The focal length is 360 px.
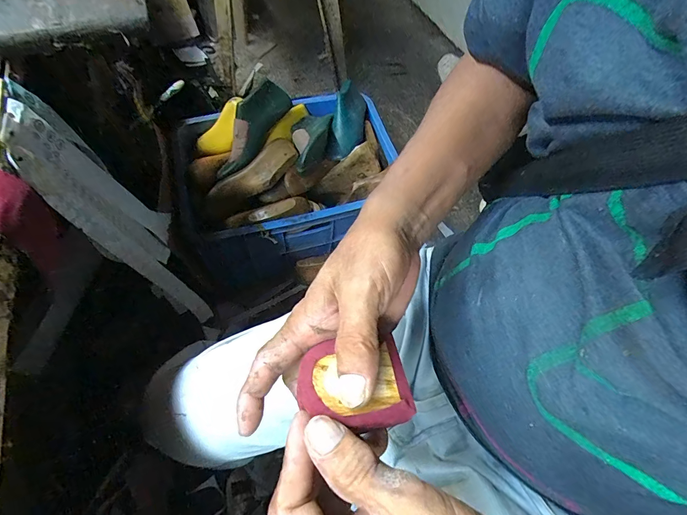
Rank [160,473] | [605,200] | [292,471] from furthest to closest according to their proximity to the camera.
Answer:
[160,473]
[605,200]
[292,471]

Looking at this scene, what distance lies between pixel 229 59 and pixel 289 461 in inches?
54.31

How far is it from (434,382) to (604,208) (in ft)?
0.691

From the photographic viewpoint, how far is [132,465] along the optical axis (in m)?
0.746

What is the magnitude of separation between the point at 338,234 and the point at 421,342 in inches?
22.50

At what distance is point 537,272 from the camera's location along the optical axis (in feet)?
0.821

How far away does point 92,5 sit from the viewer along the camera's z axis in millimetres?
315

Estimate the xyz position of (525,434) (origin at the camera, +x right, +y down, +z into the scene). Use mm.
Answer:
(127, 124, 253)

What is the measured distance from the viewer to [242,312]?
914 mm

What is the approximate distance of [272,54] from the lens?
148.5cm

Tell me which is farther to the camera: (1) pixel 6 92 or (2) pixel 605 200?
(1) pixel 6 92

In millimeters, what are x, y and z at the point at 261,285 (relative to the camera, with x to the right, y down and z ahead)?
(-215, 74, 941)

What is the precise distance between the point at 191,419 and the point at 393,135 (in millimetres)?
1244

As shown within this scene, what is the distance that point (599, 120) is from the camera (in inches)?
8.35

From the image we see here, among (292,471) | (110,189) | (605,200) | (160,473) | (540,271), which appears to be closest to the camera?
(292,471)

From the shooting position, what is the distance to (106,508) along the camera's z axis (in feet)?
2.301

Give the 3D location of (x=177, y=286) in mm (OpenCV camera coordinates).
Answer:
(-243, 43, 525)

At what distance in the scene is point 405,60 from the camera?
1.591 metres

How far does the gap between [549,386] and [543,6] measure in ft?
0.784

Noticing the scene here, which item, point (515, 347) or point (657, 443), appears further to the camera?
point (515, 347)

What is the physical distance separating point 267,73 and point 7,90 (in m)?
1.303

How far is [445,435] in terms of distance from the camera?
1.092ft

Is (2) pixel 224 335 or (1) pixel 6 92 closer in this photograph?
(1) pixel 6 92
